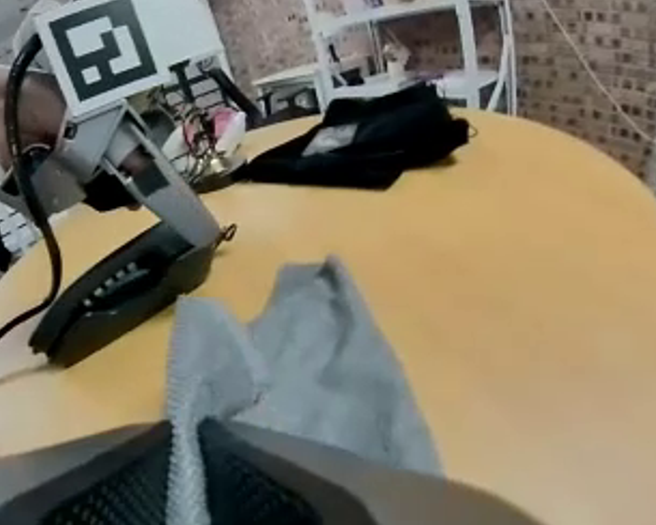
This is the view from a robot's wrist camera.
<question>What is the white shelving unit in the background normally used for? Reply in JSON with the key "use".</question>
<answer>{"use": "storing and holding items"}</answer>
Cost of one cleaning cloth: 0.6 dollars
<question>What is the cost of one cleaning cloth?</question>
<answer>One cleaning cloth costs 0.6 dollars.</answer>
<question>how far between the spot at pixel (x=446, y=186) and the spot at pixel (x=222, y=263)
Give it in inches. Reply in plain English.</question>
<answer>I'd say 11.9 inches.</answer>
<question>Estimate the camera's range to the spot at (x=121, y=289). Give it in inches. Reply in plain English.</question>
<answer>Around 10.3 inches.</answer>
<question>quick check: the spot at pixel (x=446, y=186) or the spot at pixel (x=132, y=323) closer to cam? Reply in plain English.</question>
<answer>the spot at pixel (x=132, y=323)</answer>
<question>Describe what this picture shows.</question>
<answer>A gripper holds a grey cloth over a rounded yellow table, with another gripper on the left, a black cloth item further back, and white shelves by a brick wall.</answer>
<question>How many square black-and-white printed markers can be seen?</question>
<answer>There is one square black-and-white printed marker.</answer>
